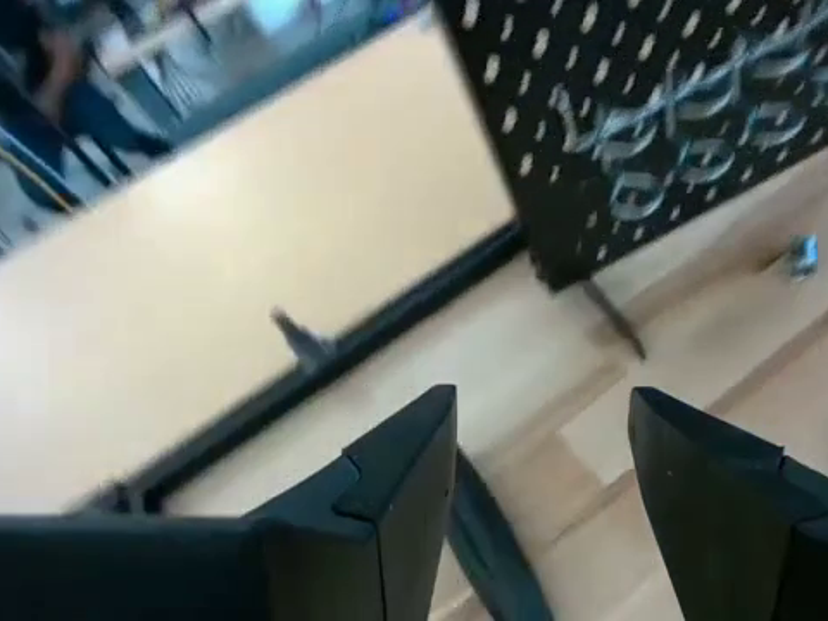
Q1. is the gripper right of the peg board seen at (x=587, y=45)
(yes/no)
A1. no

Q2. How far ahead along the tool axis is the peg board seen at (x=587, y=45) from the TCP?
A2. 0.187 meters ahead.

